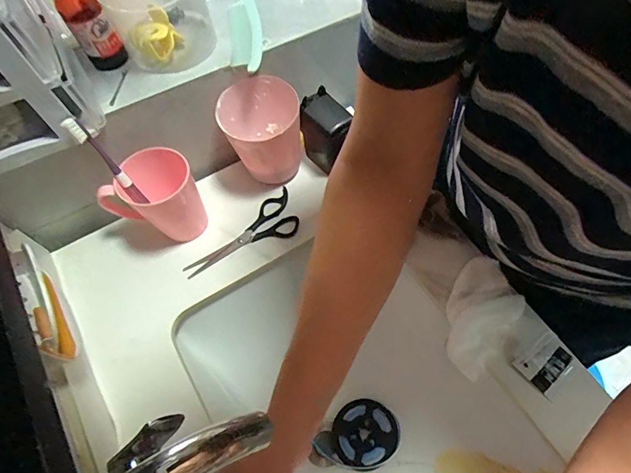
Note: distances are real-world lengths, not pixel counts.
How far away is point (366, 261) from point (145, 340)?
314 mm

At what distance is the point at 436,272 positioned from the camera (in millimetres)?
538

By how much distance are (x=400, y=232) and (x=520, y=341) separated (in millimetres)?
222

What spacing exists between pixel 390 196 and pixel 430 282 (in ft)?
0.73

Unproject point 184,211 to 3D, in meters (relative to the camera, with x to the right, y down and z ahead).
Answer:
(-0.176, -0.033, 0.584)

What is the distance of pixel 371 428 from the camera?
0.57m

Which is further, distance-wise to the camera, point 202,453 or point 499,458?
point 499,458

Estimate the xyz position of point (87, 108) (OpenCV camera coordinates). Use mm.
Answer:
(-246, -139, 491)

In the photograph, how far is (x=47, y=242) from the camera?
611 millimetres

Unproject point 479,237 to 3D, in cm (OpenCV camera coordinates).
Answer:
(22.6, 0.1, 53.8)

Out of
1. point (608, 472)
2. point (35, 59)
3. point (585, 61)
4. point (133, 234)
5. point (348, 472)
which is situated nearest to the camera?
point (585, 61)

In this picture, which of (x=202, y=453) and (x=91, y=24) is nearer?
(x=202, y=453)

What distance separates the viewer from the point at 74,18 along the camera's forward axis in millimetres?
496

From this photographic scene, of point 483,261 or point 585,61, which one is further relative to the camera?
point 483,261

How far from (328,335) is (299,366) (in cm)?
3.8

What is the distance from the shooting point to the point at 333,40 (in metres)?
0.62

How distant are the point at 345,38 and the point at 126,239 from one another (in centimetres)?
43.4

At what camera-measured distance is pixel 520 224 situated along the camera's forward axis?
33.2cm

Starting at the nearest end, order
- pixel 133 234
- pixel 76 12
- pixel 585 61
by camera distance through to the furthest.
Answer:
pixel 585 61 < pixel 76 12 < pixel 133 234

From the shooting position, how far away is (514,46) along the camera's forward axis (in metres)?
0.23

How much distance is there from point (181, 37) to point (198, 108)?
8.5cm

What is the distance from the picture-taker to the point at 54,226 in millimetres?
598

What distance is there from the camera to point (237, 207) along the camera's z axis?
604 millimetres
